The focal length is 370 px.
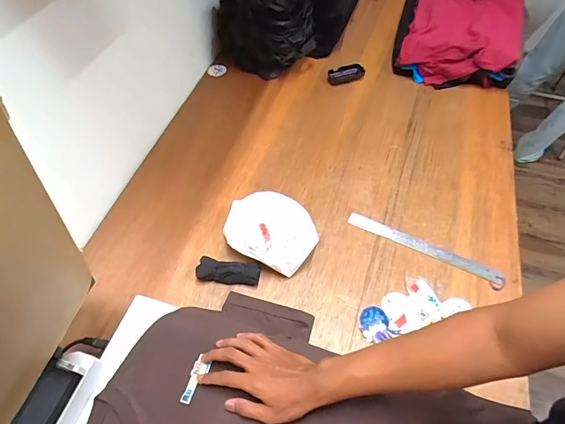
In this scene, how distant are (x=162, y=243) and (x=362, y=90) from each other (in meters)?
0.72

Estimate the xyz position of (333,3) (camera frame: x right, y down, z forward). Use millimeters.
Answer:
(142, -573, 1012)

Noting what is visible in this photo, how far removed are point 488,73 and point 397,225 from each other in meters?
0.61

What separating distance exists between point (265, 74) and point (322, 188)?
49.0 centimetres

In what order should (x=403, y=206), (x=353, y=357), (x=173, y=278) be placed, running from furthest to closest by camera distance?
(x=403, y=206)
(x=173, y=278)
(x=353, y=357)

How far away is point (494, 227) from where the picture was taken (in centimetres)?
82.2

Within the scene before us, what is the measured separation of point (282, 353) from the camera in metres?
0.55

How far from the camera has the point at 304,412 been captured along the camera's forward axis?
0.49 meters

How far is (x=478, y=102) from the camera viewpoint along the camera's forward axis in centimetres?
108.4

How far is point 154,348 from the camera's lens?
0.56m

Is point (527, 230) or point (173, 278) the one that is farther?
point (527, 230)

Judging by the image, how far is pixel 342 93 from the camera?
3.561ft

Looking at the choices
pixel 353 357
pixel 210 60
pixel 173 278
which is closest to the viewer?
pixel 353 357

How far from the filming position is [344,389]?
47.1cm

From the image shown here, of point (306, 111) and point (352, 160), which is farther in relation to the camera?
point (306, 111)

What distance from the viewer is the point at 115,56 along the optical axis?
83.3 centimetres

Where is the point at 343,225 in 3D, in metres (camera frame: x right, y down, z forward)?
(0.136, 0.031, 0.820)

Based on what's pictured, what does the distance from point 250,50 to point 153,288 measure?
727 millimetres

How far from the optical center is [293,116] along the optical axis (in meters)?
1.03

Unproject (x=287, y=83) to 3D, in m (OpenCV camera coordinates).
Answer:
(0.016, -0.389, 1.110)

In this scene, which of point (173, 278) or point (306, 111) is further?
point (306, 111)

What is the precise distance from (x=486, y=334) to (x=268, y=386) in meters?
0.28

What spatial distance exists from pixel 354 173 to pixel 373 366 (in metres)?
0.53
